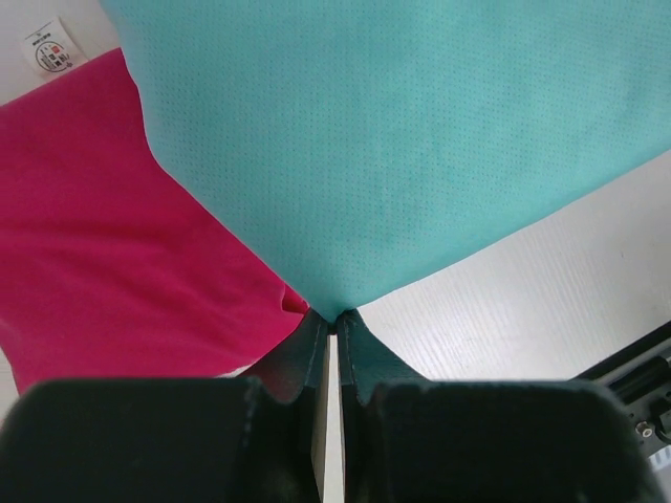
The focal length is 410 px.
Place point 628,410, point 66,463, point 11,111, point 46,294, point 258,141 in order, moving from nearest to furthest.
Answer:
point 66,463
point 258,141
point 11,111
point 46,294
point 628,410

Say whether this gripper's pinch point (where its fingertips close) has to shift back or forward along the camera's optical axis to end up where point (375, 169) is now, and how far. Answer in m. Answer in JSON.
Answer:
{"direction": "back", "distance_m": 0.018}

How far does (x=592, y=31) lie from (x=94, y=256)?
24.2 cm

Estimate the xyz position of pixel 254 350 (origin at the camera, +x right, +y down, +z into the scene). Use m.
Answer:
(-0.050, 0.055, 0.246)

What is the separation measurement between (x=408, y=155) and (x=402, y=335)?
8.13 inches

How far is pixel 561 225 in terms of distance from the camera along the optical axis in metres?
0.307

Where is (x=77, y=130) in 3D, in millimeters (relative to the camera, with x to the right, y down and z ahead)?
(-122, -60, 190)

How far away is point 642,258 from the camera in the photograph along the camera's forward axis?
33.0cm

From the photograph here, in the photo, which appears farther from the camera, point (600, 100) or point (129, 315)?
point (129, 315)

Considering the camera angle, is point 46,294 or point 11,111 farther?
point 46,294

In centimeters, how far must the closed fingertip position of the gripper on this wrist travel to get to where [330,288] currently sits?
1.7

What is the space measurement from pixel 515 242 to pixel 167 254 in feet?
0.786

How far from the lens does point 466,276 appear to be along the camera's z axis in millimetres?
307

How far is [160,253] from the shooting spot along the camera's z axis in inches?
8.74

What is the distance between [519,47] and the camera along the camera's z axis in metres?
0.135

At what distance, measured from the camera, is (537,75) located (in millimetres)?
137

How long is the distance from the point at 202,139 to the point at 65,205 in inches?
4.88

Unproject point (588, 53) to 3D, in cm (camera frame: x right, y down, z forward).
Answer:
(8.6, -7.0, 13.9)

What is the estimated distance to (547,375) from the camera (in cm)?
35.3

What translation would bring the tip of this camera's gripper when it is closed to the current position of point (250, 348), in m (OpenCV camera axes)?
(-0.051, 0.037, 0.095)

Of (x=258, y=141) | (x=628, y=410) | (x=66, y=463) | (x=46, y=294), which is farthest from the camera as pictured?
(x=628, y=410)

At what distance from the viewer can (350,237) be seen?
13.2 centimetres

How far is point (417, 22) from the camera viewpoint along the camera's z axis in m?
0.127

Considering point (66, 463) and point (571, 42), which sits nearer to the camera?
point (66, 463)

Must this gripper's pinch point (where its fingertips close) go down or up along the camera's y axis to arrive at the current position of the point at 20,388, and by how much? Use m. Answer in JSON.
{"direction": "down", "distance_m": 0.058}

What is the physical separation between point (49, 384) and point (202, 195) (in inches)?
4.04
